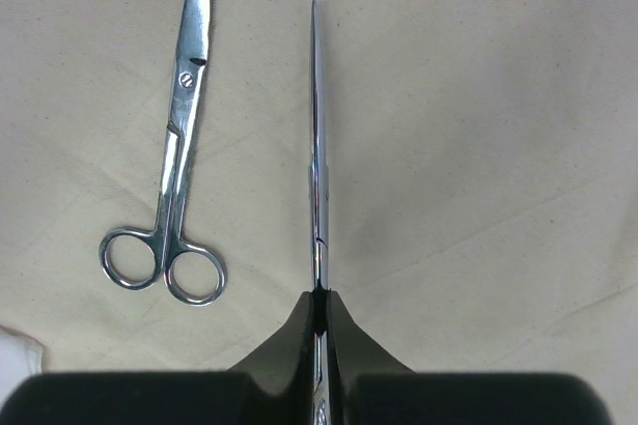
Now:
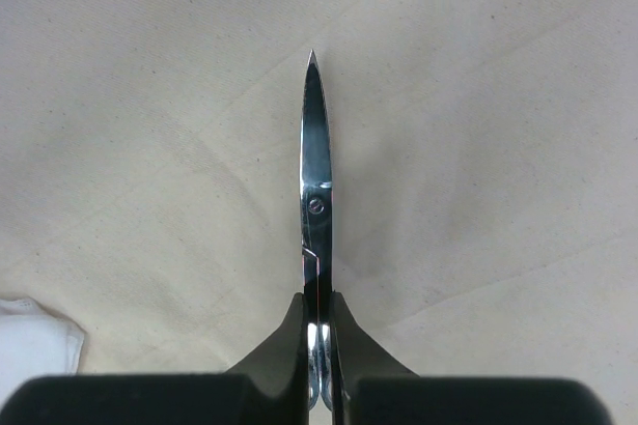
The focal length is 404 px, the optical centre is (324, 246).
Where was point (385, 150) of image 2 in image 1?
[266, 162]
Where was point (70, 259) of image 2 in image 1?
[16, 285]
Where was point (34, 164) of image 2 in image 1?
out of view
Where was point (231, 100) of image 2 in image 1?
[122, 133]
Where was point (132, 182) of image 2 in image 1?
[54, 214]
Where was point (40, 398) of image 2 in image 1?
on the gripper
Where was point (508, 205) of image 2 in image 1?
[395, 200]
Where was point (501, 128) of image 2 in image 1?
[371, 128]
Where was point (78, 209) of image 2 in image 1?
[14, 242]
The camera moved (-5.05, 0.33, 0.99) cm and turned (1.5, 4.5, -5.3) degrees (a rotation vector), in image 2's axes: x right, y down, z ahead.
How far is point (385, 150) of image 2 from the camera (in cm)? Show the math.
In image 1: (266, 162)
Lens distortion: small
Corrected for the turn = (266, 162) rotated by (-1.5, -4.5, 5.3) degrees = (241, 165)
Parallax in x = 241 − 385 = -144 px
Pixels from centre = 241 − 324 = -83 px
Depth = (focal length × move right − pixels from centre × move ahead) ÷ parallax = (404 × (-5.05) − (-83) × 0.99) ÷ (-144) = (-2040.2 − (-82.17)) ÷ (-144) = -1958.03 ÷ (-144) = 13.6 cm
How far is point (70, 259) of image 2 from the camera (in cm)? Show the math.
In image 1: (16, 285)
Lens distortion: small
Corrected for the turn = (16, 285) rotated by (-1.5, -4.5, 5.3) degrees = (-41, 267)
Parallax in x = -41 − 70 = -111 px
Pixels from centre = -41 − 324 = -365 px
Depth = (focal length × move right − pixels from centre × move ahead) ÷ parallax = (404 × (-5.05) − (-365) × 0.99) ÷ (-111) = (-2040.2 − (-361.35)) ÷ (-111) = -1678.85 ÷ (-111) = 15.1 cm
